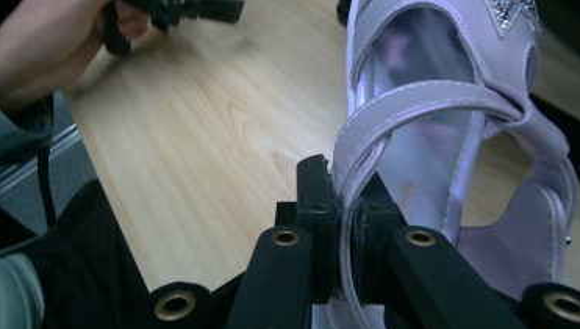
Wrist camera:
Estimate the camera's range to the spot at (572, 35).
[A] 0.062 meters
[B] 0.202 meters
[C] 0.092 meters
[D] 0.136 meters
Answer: D
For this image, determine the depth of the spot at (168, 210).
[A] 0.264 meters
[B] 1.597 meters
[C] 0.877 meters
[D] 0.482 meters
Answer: A
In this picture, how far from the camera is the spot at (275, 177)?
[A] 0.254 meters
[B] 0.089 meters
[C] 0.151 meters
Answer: A
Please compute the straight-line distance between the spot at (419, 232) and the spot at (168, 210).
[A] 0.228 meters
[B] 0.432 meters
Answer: A
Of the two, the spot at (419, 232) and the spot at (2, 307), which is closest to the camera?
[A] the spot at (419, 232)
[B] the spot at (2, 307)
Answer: A
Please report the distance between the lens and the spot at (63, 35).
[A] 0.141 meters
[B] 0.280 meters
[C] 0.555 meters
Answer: B
